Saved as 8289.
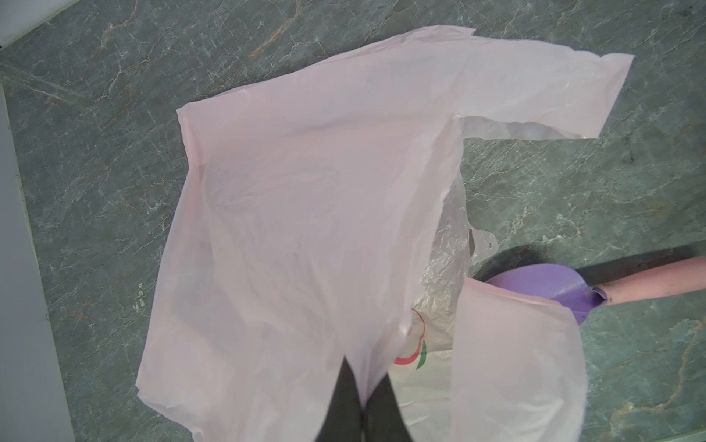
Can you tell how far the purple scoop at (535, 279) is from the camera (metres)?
0.229
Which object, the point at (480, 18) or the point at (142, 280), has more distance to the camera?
point at (142, 280)
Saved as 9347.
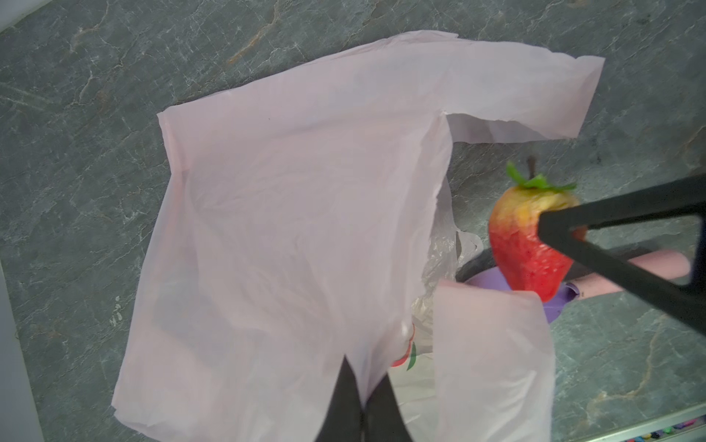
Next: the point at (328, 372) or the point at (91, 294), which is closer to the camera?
point at (328, 372)
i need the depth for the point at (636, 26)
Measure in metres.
0.256
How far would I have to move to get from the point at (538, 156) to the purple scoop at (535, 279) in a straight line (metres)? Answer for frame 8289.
0.118
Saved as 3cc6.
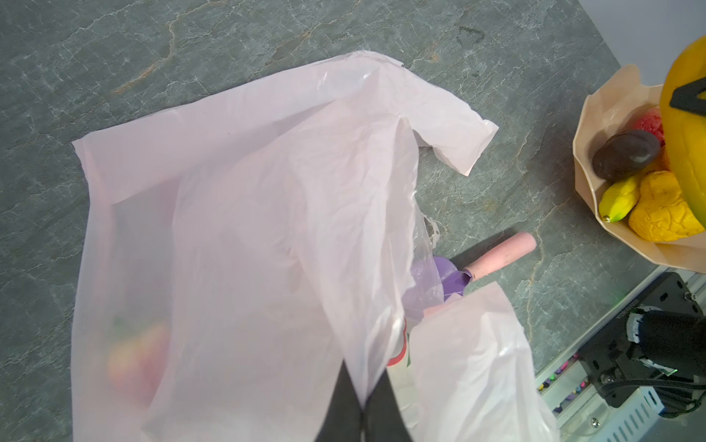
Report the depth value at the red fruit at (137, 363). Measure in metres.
0.239
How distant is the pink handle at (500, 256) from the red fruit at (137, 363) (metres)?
0.399
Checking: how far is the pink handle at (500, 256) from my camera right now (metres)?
0.296
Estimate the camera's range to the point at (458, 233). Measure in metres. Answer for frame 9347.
0.270
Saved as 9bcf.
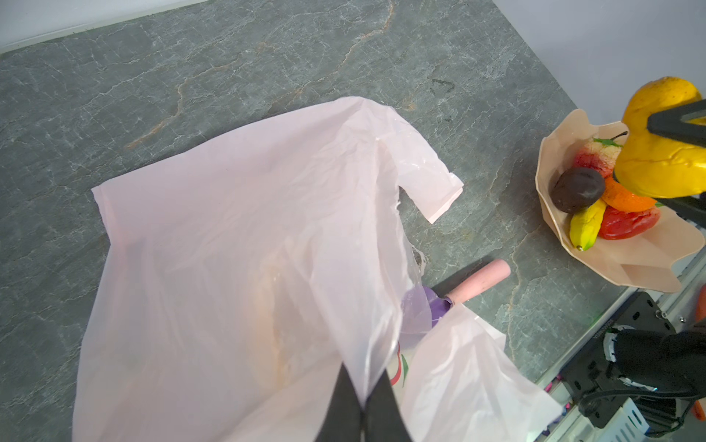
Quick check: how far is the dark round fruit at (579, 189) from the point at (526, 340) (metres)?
0.209
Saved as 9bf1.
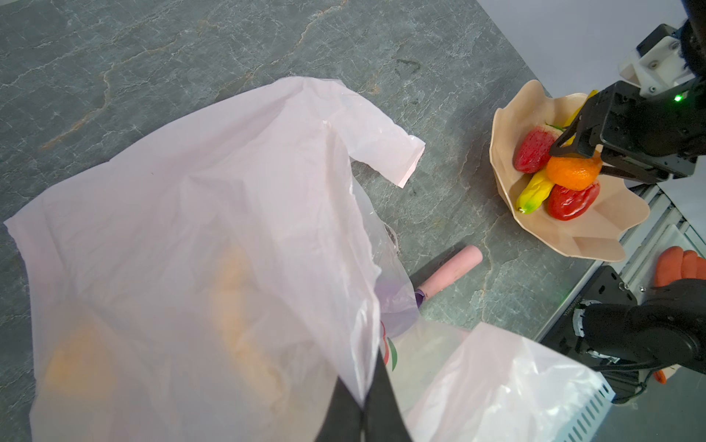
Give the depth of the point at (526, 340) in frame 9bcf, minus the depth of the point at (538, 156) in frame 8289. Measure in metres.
0.075
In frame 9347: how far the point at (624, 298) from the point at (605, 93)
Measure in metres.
0.199
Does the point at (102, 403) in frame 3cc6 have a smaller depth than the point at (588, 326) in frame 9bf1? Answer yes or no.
yes
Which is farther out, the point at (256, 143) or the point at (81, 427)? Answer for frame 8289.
point at (81, 427)
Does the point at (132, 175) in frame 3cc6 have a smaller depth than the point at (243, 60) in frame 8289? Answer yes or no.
yes
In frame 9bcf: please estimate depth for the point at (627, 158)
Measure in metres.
0.225
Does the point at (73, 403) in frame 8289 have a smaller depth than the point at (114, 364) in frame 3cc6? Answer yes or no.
no
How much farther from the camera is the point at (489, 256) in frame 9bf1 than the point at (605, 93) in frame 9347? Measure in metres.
0.094
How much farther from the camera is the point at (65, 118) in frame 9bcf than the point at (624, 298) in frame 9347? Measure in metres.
0.064
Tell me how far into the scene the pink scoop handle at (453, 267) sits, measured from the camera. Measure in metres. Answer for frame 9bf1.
0.314
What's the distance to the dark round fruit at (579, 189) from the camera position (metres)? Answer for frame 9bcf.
0.345
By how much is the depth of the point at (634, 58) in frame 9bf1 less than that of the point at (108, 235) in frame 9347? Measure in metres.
0.066
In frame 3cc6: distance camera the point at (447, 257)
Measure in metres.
0.307
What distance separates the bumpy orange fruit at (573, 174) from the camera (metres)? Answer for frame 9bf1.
0.313
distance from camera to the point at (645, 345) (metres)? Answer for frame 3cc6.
0.300
